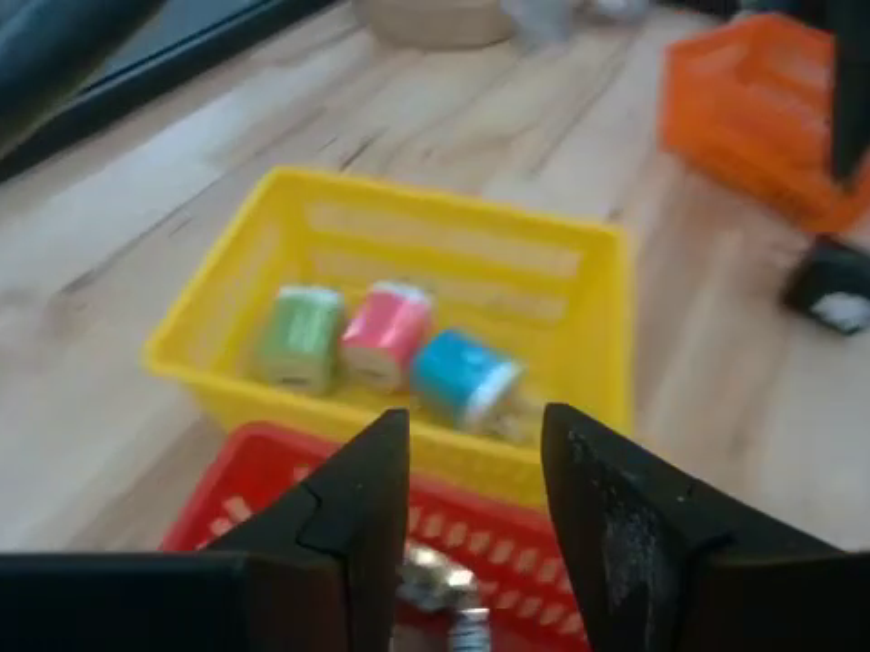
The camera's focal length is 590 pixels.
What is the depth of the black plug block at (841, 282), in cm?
27.1
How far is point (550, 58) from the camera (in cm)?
45.3
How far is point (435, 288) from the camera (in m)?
0.269
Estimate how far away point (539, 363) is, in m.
0.262
